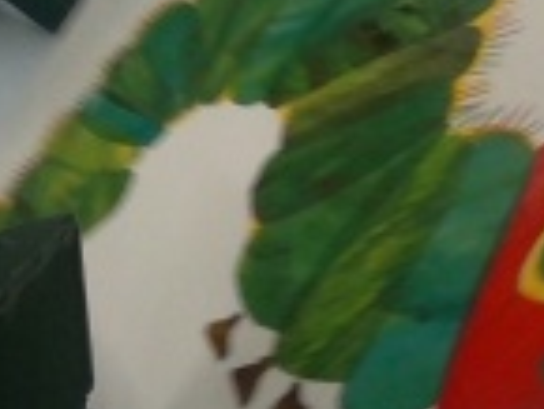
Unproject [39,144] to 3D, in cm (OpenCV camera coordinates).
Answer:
(-5.2, -1.3, 18.8)

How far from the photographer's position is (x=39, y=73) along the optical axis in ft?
0.677

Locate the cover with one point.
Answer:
(444, 227)

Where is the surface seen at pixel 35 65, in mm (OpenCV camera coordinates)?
(-65, -39, 232)

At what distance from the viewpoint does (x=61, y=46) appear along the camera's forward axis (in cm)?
20.9

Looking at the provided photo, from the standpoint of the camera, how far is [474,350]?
0.086 meters

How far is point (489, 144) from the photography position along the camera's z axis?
0.098m

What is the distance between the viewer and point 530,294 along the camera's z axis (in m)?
0.085

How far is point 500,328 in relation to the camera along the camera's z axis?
0.085m

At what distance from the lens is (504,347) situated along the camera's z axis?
3.31 inches

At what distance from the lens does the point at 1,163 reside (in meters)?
0.190
